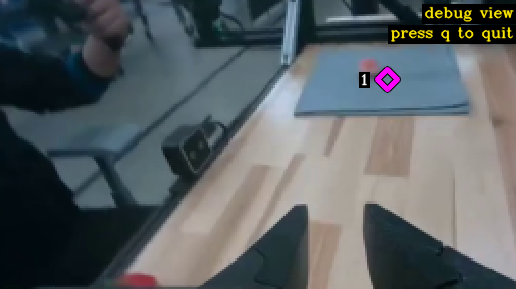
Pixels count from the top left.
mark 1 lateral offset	117 millimetres to the right
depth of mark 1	516 millimetres
